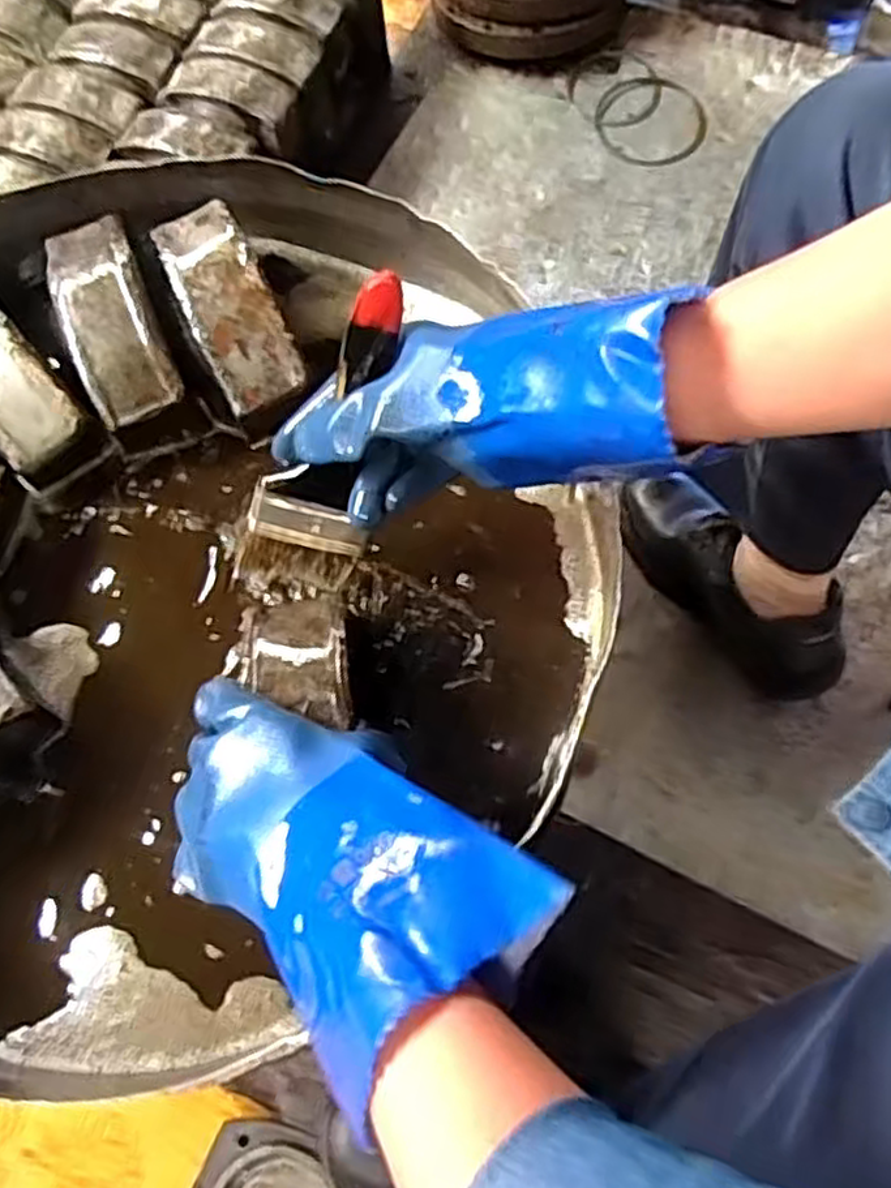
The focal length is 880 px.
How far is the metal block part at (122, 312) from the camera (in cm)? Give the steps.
Opposite edges: (72, 230), (145, 420)
True size ≈ 14.1 cm
Size in the image = √((145 − 72)² + (420 − 230)²) = 204 px
Depth = focal length × true size / size in the image = 880 × 14.1 / 204 = 60.8 cm
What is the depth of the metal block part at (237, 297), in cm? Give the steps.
Opposite edges: (178, 217), (271, 415)
True size ≈ 14.8 cm
Size in the image = √((271 − 178)² + (415 − 217)²) = 219 px
Depth = focal length × true size / size in the image = 880 × 14.8 / 219 = 59.5 cm
